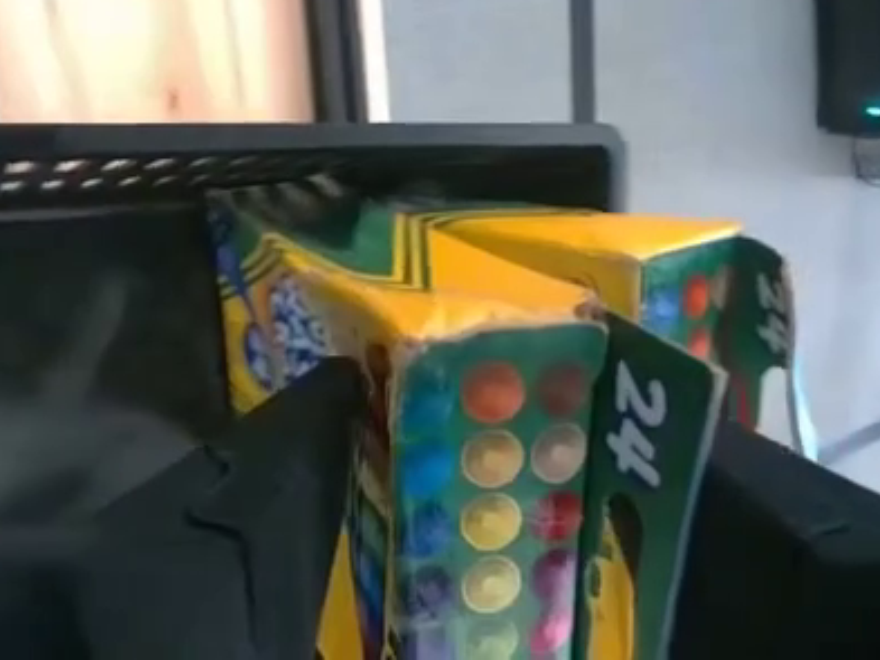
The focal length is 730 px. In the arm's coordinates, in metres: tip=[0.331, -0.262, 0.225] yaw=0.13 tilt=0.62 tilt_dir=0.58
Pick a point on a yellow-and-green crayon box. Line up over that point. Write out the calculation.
Yellow-and-green crayon box: pixel (489, 439)
Spot straight below the gripper: (140, 255)
Gap right in the image ≈ -0.017 m (as if seen from straight overhead; perspective puts the point's pixel right of the landing spot)
Gap up in the image ≈ 0.000 m
Image right, in the arm's axes = (cos(yaw), sin(yaw)) = (cos(0.13), sin(0.13)) = (0.992, 0.130)
Image up, in the arm's axes = (-sin(yaw), cos(yaw)) = (-0.130, 0.992)
Move = gap right × image right + gap up × image up = -0.017 × (0.992, 0.130) + 0.000 × (-0.130, 0.992) = (-0.017, -0.002) m
Goal = tip + move = (0.331, -0.262) + (-0.017, -0.002) = (0.314, -0.264) m
Length of the move = √((-0.017)² + (-0.002)²) = 0.017 m
Lined up to begin with (within 0.02 m)? 0.017 < 0.02, so yes
